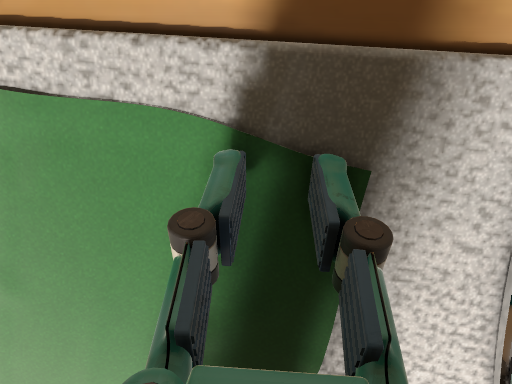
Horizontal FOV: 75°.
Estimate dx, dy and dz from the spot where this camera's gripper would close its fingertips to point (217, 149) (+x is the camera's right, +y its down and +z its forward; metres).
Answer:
(-0.028, -0.023, 0.028)

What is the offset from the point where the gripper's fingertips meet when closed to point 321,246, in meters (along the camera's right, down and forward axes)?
(0.014, 0.017, -0.021)

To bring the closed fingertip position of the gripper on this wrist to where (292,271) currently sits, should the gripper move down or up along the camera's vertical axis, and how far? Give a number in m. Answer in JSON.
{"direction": "down", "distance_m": 0.042}

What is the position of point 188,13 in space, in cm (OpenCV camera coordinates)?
(-3.3, -8.8, 16.3)

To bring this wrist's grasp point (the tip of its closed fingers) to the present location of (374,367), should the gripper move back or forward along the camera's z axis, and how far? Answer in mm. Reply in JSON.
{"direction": "back", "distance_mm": 61}

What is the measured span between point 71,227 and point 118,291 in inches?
1.77

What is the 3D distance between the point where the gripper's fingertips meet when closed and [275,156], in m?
0.034

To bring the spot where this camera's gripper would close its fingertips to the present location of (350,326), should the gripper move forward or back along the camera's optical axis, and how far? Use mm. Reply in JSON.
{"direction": "back", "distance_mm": 49}

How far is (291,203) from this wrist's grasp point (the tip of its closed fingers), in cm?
3.7

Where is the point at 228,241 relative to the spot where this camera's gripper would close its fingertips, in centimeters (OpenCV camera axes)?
(-1.8, 1.5, -2.3)

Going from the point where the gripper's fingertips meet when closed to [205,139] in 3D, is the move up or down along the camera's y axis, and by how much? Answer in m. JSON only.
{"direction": "up", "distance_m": 0.027}

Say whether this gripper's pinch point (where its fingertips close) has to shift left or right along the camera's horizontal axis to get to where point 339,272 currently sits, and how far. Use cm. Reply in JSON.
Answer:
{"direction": "right", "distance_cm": 1.8}

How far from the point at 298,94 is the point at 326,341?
0.140 m

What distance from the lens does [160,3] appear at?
16.2 cm

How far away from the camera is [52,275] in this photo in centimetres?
19.2

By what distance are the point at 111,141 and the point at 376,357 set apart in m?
0.150

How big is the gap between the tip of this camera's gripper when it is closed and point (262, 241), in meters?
0.050

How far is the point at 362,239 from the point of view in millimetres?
98

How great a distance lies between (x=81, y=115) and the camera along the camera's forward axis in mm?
164

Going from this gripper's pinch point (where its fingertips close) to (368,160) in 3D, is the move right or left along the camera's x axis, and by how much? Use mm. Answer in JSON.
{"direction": "right", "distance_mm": 47}
